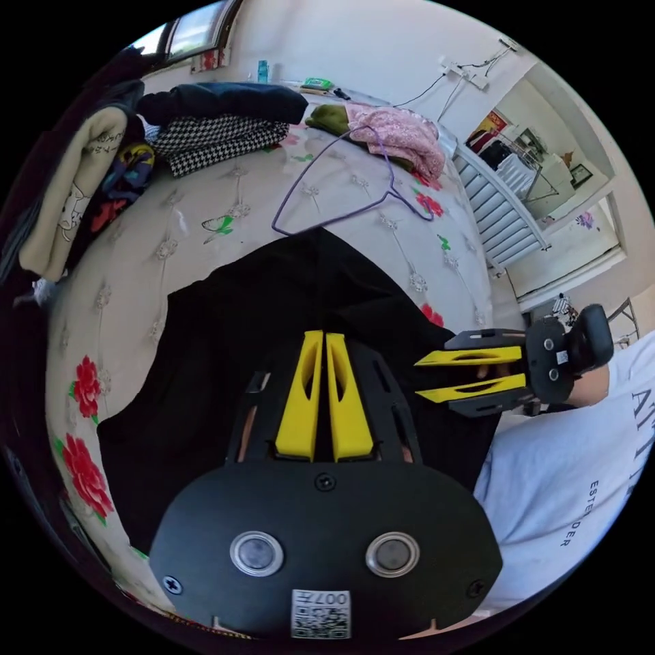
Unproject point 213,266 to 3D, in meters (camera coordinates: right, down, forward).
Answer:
(-0.165, -0.093, 0.232)

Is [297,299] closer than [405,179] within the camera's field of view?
Yes

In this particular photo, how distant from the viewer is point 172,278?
21.4 centimetres

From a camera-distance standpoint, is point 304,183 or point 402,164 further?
point 402,164

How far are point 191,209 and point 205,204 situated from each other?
28mm

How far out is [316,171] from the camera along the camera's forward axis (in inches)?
13.24

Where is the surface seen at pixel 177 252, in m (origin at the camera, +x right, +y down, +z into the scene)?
(-0.235, -0.123, 0.224)

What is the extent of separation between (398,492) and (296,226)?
0.328 metres

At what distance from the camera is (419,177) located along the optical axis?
460 mm

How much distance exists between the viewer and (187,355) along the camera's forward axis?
0.617 feet

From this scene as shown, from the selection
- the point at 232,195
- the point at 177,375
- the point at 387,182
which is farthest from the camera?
the point at 387,182

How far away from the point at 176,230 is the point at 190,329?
0.192 metres

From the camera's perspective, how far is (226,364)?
198 millimetres

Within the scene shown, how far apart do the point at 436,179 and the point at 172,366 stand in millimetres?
825

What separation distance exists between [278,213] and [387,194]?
0.870ft

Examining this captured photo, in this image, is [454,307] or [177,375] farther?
[454,307]

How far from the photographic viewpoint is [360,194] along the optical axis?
343 millimetres

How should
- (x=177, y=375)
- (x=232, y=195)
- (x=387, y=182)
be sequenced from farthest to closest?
(x=387, y=182), (x=232, y=195), (x=177, y=375)

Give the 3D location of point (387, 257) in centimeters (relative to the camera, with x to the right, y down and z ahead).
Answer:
(9.5, -12.9, 30.7)

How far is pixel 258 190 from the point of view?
0.941 ft

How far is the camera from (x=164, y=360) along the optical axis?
0.179 m

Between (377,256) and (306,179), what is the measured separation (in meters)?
0.226

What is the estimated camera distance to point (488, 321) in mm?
341
